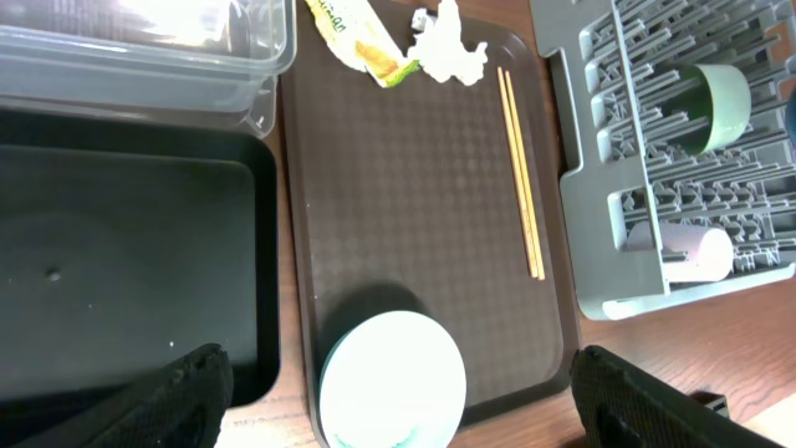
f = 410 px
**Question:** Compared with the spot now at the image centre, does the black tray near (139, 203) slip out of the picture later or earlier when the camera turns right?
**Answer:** earlier

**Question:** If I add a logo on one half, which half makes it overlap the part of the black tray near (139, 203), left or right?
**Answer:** left

